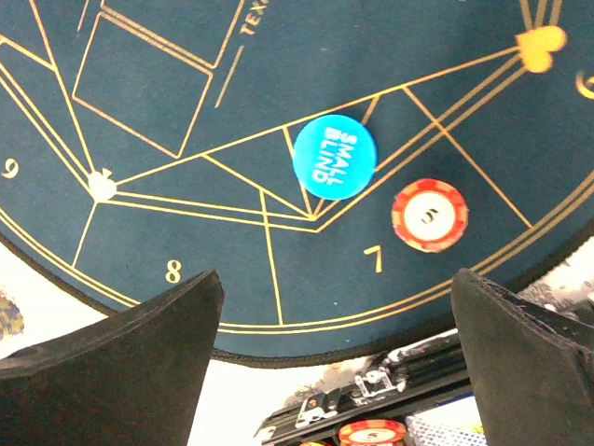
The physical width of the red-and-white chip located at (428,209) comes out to 1.6 inches.
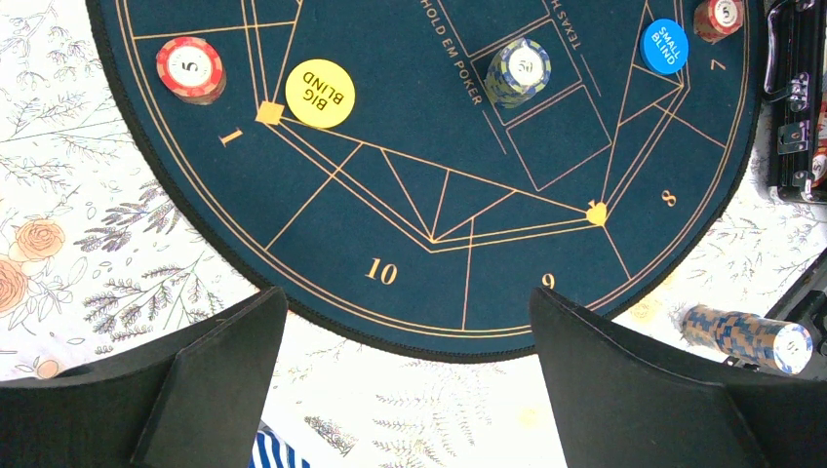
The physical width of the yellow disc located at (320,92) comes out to 2.0 inches.
